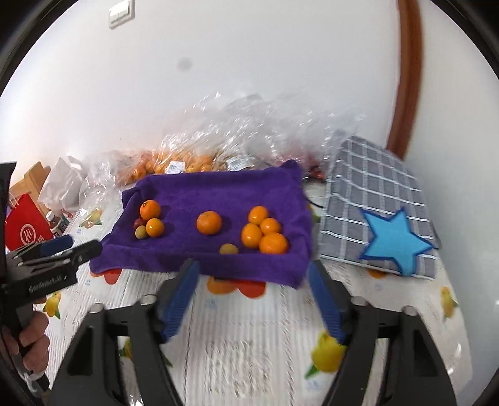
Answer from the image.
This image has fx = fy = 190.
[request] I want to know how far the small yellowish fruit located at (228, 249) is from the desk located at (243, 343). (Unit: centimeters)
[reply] About 13.5 cm.
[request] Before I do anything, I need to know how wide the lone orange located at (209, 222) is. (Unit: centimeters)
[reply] About 4.3 cm.
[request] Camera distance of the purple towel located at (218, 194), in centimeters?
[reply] About 39.7 cm.
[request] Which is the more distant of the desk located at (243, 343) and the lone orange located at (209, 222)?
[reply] The lone orange.
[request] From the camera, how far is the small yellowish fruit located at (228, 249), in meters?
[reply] About 0.273 m.
